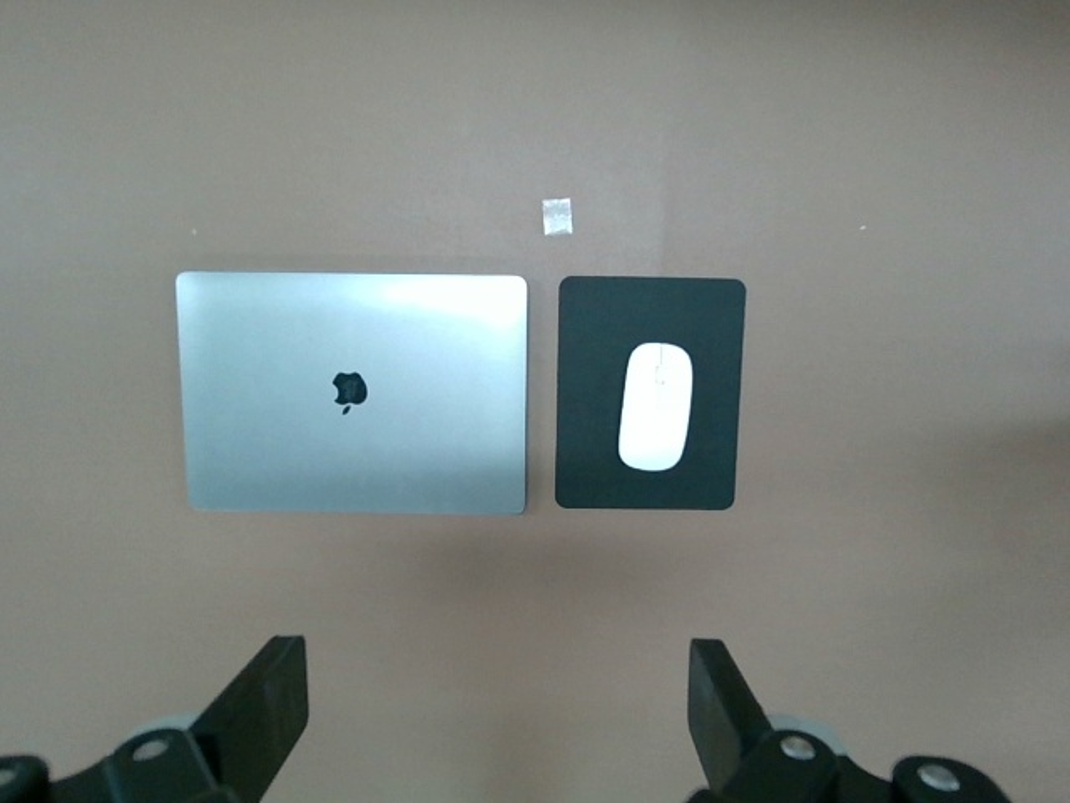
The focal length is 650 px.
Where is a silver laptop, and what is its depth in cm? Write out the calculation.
Position in the image: (343, 392)
Endpoints: (183, 390), (525, 395)
Span in pixels = √((525 − 183)² + (395 − 390)²) = 342 px
Real span ≈ 30.4 cm
Depth = focal length × real span / span in pixels = 650 × 30.4 / 342 = 57.8 cm
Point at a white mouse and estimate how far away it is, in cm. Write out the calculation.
Position in the image: (656, 409)
Endpoints: (649, 471), (663, 343)
Span in pixels = √((663 − 649)² + (471 − 343)²) = 129 px
Real span ≈ 11.5 cm
Depth = focal length × real span / span in pixels = 650 × 11.5 / 129 = 57.9 cm
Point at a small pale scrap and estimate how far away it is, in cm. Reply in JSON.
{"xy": [555, 208], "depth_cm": 55.5}
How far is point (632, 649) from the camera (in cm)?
60.9
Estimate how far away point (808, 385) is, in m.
0.576
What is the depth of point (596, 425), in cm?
58.0
